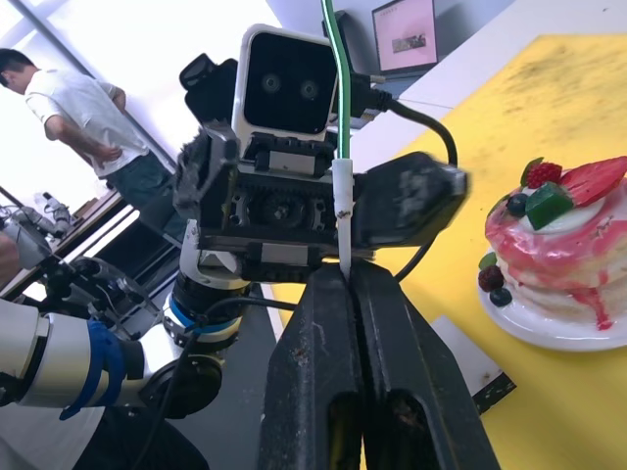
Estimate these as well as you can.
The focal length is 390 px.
Depth reading at the cake at pixel (557, 246) (centimeters)? Answer in a sentence.
From the lens, the cake at pixel (557, 246) is about 20.9 centimetres away.
From the camera, how far is the spot at (558, 360) (centimeters)? Answer in a sentence.
The camera sees the spot at (558, 360) at a depth of 23.1 centimetres.
depth of the spot at (592, 103) relative to the spot at (300, 124), how much more
Give it in centimeters. Answer in a sentence.
From the viewpoint, the spot at (592, 103) is farther than the spot at (300, 124) by approximately 19.6 centimetres.
Report the depth value at the spot at (589, 106). Give it in centimeters. Answer in a sentence.
The spot at (589, 106) is at a depth of 37.9 centimetres.
Find the depth of the spot at (345, 143). Give it in centimeters. Answer in a sentence.
The depth of the spot at (345, 143) is 9.6 centimetres.
